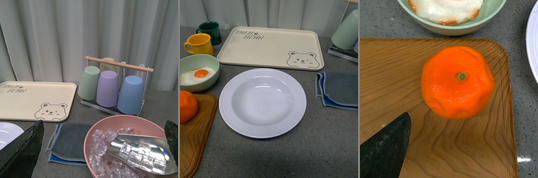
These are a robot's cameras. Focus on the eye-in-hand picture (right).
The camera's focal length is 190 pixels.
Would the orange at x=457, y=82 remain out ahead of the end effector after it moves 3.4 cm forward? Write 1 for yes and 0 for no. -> 1
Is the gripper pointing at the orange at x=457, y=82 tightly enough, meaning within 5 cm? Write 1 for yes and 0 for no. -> 1
